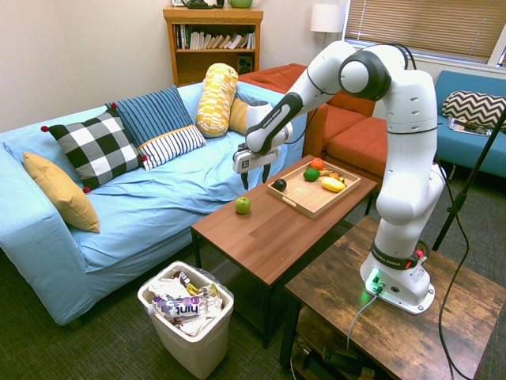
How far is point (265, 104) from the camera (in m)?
1.071
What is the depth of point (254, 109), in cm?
106.6
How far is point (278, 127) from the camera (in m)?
0.937
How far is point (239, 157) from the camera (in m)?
1.145
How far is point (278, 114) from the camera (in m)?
0.918
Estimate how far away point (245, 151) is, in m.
1.163
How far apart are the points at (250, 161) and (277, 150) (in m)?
0.127
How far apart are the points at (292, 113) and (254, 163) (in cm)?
34.4
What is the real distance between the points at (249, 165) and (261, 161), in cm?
5.6
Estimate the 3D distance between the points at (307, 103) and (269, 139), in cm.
16.3
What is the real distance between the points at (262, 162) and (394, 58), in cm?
60.8
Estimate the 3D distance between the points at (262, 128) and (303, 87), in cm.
17.6
